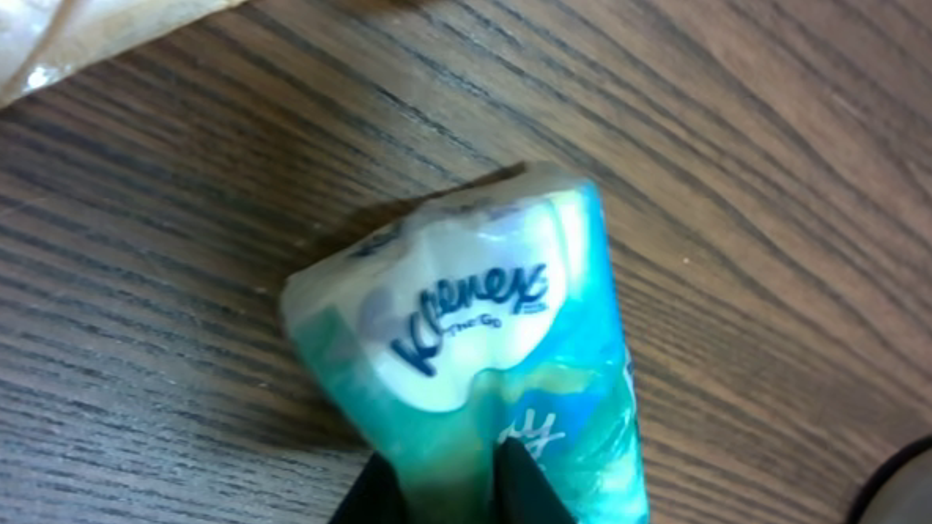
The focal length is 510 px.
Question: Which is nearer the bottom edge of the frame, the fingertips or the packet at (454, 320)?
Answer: the fingertips

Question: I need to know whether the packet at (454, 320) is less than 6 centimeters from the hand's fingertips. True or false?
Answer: true

